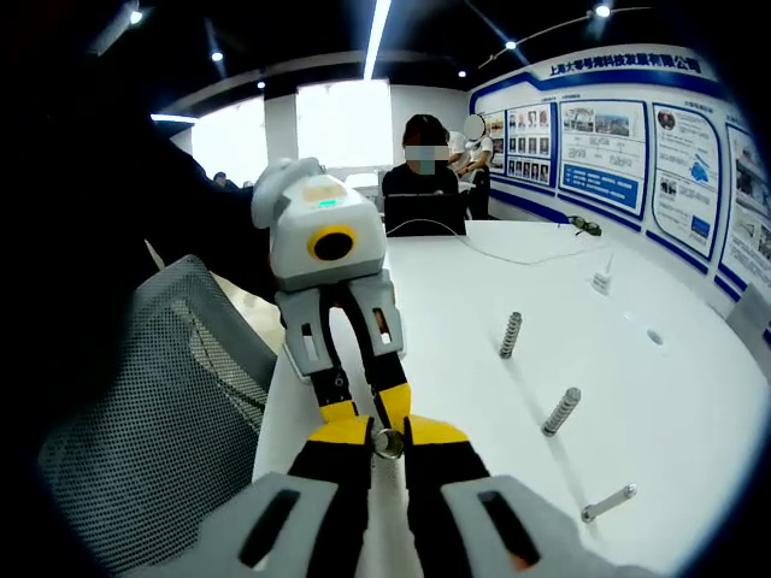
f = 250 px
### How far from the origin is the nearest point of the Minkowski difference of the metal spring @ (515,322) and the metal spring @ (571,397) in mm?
100 mm

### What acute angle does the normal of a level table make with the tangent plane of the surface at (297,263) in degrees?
27°

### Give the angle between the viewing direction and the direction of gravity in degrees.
61°

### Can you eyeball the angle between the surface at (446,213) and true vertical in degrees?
9°

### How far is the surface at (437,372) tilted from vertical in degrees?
90°

